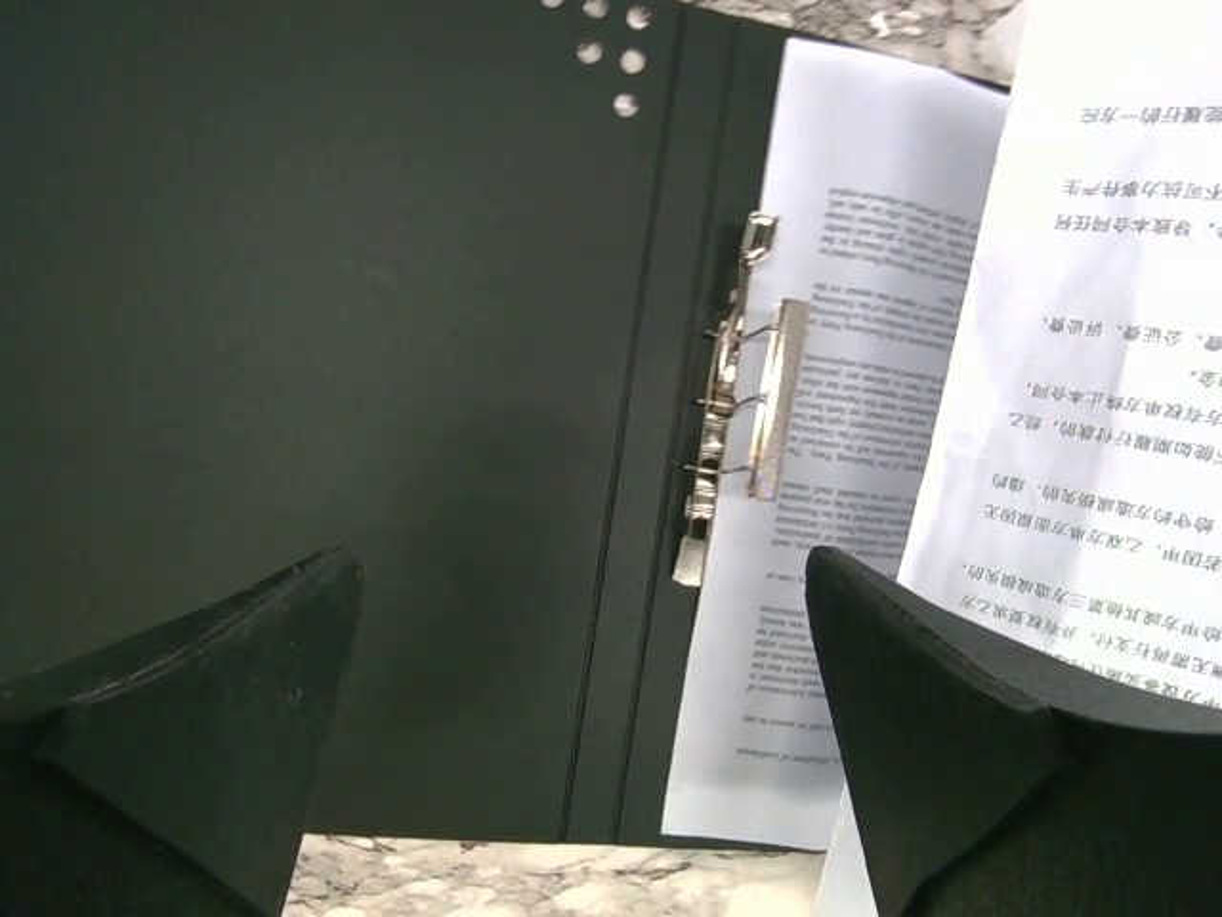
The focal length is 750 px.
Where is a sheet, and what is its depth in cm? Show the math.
Location: (884, 144)
Endpoints: (752, 841), (898, 62)
Span in the image = sqrt((898 - 752)^2 + (841 - 62)^2) = 793 px
True span: about 29.9 cm
Distance from the camera = focal length * true span / span in the image = 750 * 29.9 / 793 = 28.3 cm
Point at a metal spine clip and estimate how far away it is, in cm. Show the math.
Location: (787, 333)
Endpoints: (705, 395), (791, 411)
Span in the image = sqrt((791 - 705)^2 + (411 - 395)^2) = 87 px
True span: about 3.1 cm
Distance from the camera = focal length * true span / span in the image = 750 * 3.1 / 87 = 26.7 cm
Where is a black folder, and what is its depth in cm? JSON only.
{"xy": [371, 272], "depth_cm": 24.8}
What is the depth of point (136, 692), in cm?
7.9
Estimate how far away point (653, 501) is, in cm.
27.3
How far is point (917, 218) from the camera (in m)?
0.278
